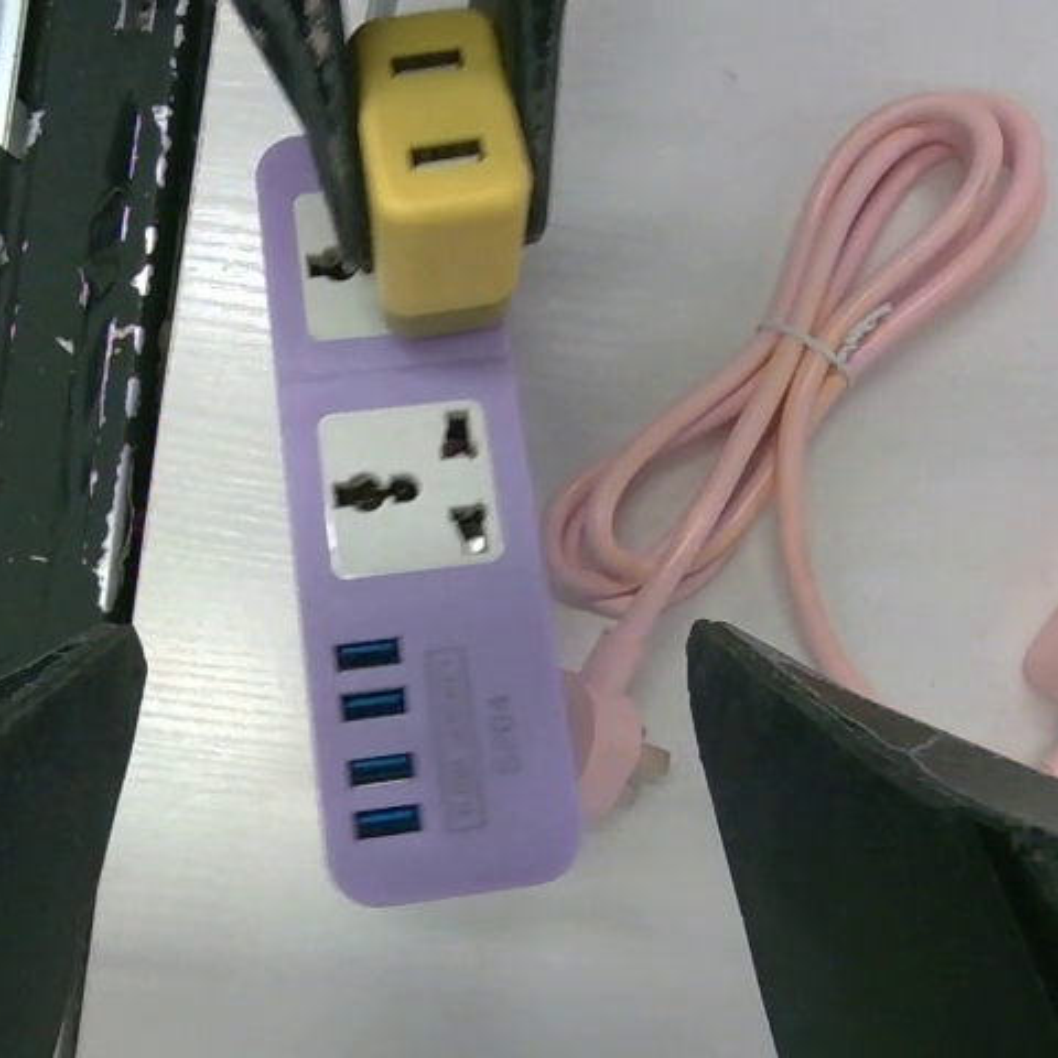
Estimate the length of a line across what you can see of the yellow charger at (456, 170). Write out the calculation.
Actual size ≈ 2.6 cm
Opposite edges: (366, 181), (528, 162)
Size in pixels = sqrt((528 - 366)^2 + (181 - 162)^2) = 163 px
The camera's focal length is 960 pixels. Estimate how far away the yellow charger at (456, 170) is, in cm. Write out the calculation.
Distance = focal length * actual size / size in pixels = 960 * 2.6 / 163 = 15.3 cm
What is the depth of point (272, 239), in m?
0.199
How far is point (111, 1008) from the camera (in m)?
0.264
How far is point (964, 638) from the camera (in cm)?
25.8
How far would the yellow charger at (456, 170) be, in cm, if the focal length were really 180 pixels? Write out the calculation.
Distance = focal length * actual size / size in pixels = 180 * 2.6 / 163 = 2.9 cm
